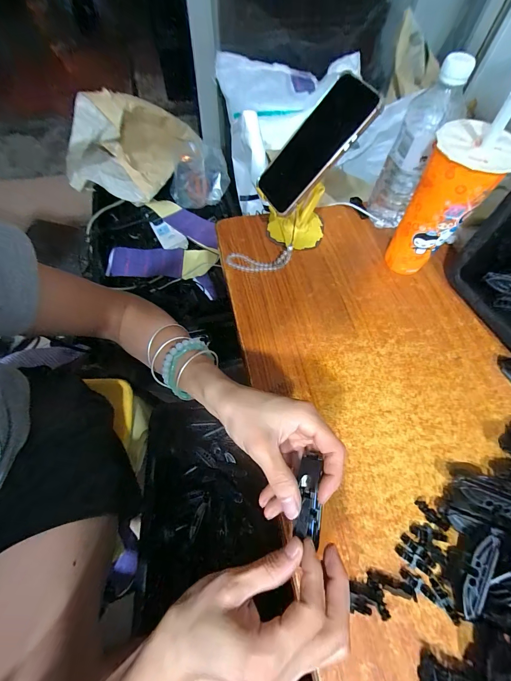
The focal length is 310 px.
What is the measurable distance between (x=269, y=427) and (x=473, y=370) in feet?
1.043

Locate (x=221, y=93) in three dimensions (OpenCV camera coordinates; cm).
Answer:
(-10.0, -71.3, 88.6)

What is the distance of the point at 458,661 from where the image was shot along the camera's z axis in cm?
26.5

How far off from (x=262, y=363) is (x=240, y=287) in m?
0.123

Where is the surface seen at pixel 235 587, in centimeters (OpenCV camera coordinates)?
(-1.3, 15.8, 19.7)

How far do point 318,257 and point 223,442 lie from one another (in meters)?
0.482

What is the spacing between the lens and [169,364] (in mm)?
315

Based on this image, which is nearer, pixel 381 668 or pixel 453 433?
pixel 381 668

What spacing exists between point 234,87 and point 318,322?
33.62 inches

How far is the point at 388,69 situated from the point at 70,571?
1.474 meters

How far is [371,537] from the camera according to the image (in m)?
0.308

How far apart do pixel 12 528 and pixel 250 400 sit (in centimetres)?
32.0

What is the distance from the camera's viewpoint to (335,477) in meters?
0.230

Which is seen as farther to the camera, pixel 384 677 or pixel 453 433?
pixel 453 433

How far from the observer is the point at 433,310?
43.9cm

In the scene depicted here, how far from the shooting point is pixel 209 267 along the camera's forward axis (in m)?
0.843

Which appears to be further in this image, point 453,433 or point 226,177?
point 226,177

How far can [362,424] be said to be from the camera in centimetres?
36.1

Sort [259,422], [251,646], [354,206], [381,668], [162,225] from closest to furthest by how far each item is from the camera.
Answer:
1. [251,646]
2. [259,422]
3. [381,668]
4. [354,206]
5. [162,225]

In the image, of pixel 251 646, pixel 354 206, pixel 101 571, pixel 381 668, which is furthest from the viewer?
pixel 354 206

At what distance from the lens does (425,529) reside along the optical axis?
0.310 m

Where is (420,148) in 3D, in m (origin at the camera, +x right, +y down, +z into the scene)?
(0.214, -0.249, 0.397)

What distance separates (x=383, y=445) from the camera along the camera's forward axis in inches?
13.80
